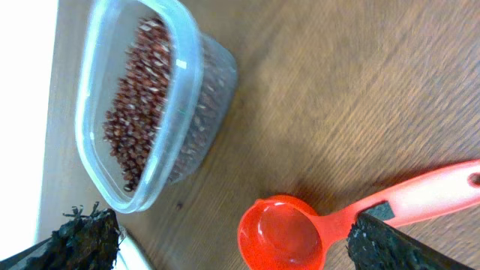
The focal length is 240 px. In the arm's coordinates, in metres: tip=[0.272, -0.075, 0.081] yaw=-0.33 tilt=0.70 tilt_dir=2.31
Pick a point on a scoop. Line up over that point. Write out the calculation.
Scoop: pixel (287, 235)
Spot straight below the gripper: (317, 173)
Error right in the picture ~ -0.016 m
Error up in the picture ~ -0.048 m
Picture right, in the arm's axes = (cos(yaw), sin(yaw)) = (cos(-0.33), sin(-0.33)) = (0.946, -0.324)
Picture up, in the arm's axes = (-sin(yaw), cos(yaw)) = (0.324, 0.946)
Move = error right * picture right + error up * picture up = -0.016 * (0.946, -0.324) + (-0.048) * (0.324, 0.946) = (-0.031, -0.040) m
Target = tip + move = (0.272, -0.075) + (-0.031, -0.040) = (0.241, -0.115) m
Distance to move = sqrt((-0.031)**2 + (-0.040)**2) = 0.051 m
Already lined up (within 0.02 m)? 0.051 >= 0.02, so no
